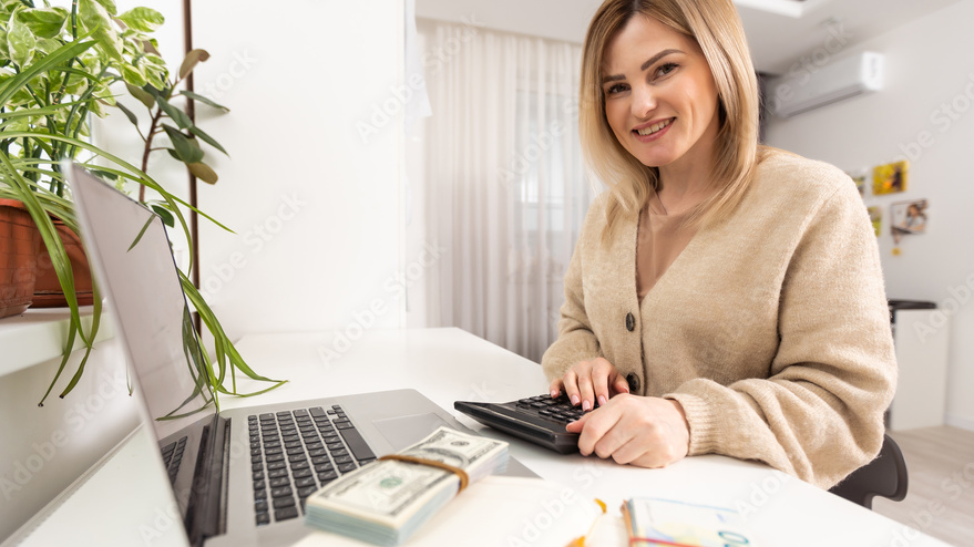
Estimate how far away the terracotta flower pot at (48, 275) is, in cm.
60.8
